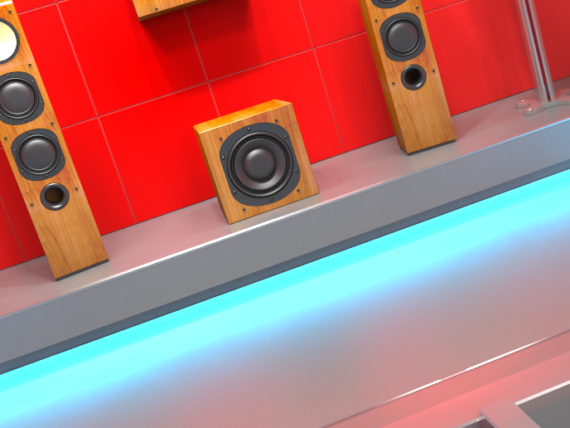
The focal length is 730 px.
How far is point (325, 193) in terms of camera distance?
9.02ft

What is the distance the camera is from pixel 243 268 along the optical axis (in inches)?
102

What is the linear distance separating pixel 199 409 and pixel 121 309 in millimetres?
698

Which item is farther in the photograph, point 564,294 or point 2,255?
point 2,255

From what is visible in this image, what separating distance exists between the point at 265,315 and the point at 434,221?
32.1 inches

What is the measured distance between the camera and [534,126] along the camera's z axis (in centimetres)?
276

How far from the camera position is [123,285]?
253cm

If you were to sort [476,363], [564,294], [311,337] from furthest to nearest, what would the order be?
1. [311,337]
2. [564,294]
3. [476,363]

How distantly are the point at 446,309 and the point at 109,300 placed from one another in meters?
1.15

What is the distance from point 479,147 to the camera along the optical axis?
2.70 m

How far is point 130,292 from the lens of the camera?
8.34 ft

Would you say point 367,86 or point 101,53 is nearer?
point 101,53

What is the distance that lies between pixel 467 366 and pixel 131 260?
4.52ft

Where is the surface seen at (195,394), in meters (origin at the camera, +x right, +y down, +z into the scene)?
(-0.25, 0.50, 2.06)

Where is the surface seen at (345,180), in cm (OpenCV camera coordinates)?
(24, -13, 286)

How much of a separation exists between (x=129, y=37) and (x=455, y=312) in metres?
1.88

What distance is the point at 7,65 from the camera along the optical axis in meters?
2.56

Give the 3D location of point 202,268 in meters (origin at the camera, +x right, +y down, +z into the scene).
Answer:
(-0.29, 0.19, 2.57)

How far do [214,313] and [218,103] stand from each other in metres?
1.05

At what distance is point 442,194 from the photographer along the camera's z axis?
2681 mm

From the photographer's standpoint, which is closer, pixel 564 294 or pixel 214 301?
pixel 564 294

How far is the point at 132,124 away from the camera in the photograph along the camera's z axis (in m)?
3.21

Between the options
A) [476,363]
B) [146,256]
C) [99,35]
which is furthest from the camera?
[99,35]
